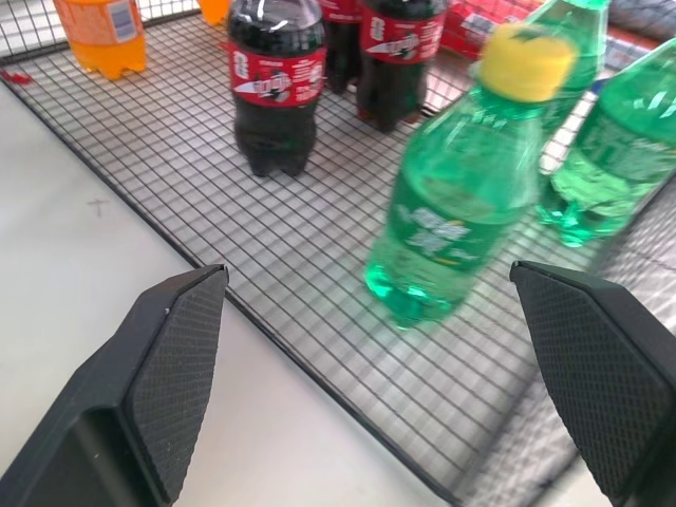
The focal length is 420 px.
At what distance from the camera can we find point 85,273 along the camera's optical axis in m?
0.248

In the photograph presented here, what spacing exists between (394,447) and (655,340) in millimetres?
167

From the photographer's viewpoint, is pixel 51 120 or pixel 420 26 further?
pixel 51 120

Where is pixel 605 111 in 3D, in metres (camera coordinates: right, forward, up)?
(0.160, 0.243, 0.083)

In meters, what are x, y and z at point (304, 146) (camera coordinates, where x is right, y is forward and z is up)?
(-0.021, 0.302, 0.077)

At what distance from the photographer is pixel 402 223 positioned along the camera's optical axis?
0.196 meters

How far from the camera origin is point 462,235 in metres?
0.182

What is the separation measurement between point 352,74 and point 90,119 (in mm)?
227

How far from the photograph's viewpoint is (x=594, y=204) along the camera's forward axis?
28.0cm

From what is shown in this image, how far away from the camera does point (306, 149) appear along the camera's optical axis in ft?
1.002

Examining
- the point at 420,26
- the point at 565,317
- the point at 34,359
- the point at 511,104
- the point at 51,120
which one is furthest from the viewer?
the point at 51,120

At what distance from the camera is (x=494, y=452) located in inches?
8.24

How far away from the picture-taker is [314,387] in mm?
221

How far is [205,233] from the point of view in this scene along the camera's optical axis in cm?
27.6

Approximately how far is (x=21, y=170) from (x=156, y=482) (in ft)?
1.038

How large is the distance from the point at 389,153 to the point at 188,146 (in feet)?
0.536

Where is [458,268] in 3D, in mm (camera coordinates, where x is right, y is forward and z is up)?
(61, 201, -8)

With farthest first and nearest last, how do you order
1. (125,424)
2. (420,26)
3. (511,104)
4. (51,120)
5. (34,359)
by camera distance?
1. (51,120)
2. (420,26)
3. (34,359)
4. (511,104)
5. (125,424)

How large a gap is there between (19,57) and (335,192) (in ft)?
1.053

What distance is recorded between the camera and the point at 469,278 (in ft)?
0.695

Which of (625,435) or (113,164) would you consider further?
(113,164)

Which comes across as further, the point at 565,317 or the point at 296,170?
the point at 296,170

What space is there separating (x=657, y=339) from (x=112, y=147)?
13.79 inches
